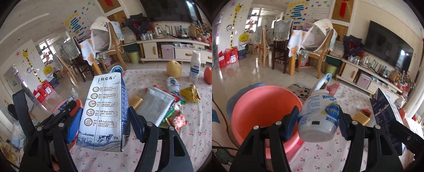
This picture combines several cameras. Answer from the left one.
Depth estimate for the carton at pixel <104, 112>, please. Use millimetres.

about 101 mm

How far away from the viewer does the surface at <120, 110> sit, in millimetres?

about 97 mm

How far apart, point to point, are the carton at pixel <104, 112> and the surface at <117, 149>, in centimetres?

about 5.0 cm

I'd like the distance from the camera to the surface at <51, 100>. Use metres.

about 1.937 m

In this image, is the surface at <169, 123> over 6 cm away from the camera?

yes

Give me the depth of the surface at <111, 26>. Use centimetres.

about 98.0 cm

